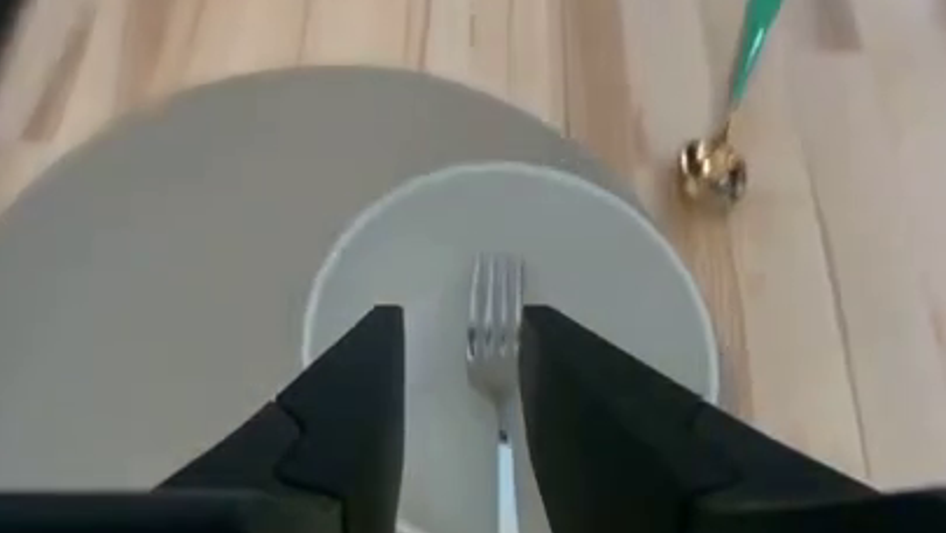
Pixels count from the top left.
> If the spoon located at column 711, row 162 and the fork located at column 494, row 330 were packed in a box in reverse order from how the photo shows them, which side would the spoon located at column 711, row 162 be on, right or left?
left
> With 12 o'clock as straight ahead, which is closer to the direction of the green handle located at column 762, row 5 for a viewer in front of the camera looking back at it: 3 o'clock or 9 o'clock?
9 o'clock
> In top-left-origin pixel coordinates, would checking whether the y of the green handle located at column 762, row 5 exceeds the y of the spoon located at column 711, row 162 return true?
no
> From the camera's view, to catch the fork located at column 494, row 330 before it topples sideways into the spoon located at column 711, row 162, put the support on its right or left side?
right
> Which is safer from a crop that removes the top part of the photo, the green handle located at column 762, row 5 or the spoon located at column 711, row 162?
the spoon
